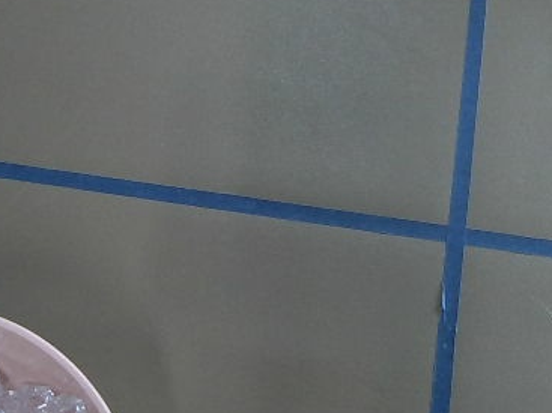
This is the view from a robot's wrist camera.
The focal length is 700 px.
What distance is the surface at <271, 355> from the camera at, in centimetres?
Close to 38.2 centimetres.
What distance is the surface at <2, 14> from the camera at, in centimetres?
Close to 44.6 centimetres.
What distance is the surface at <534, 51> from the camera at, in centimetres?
Close to 44.0 centimetres.
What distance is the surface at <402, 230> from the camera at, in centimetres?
Close to 40.4 centimetres.
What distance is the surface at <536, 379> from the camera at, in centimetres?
Close to 37.9 centimetres.
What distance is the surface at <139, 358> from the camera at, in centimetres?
Close to 38.1 centimetres.
